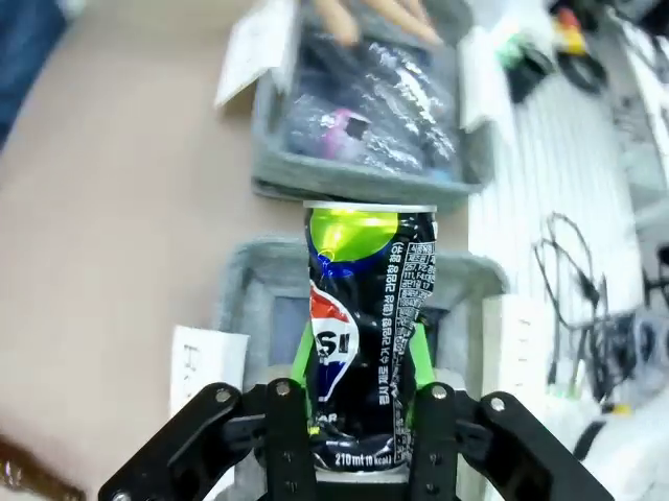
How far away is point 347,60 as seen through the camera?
1.325 ft

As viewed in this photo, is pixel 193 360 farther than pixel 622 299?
No

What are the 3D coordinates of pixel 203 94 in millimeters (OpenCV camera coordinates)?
(-152, -188, 395)

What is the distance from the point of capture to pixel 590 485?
65mm

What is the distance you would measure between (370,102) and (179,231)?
245mm

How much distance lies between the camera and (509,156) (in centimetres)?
60.6

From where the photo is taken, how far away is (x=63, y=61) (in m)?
0.38

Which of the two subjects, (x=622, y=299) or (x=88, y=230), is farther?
(x=622, y=299)

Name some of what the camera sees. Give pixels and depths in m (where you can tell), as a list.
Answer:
- grey basket (246, 277)
- can (366, 304): 0.122 m

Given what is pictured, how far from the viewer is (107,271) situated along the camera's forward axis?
0.34 metres

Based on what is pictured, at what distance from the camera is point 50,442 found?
287mm

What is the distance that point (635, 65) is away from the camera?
2.056 ft

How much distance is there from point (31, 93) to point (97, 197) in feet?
0.74

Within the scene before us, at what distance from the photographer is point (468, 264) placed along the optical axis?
28.5 centimetres

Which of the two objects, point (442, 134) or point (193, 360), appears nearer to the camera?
point (193, 360)

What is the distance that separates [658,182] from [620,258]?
0.22 meters

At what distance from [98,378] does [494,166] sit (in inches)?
17.23

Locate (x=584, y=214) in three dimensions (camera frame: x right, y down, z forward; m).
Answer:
(0.470, -0.079, 0.603)
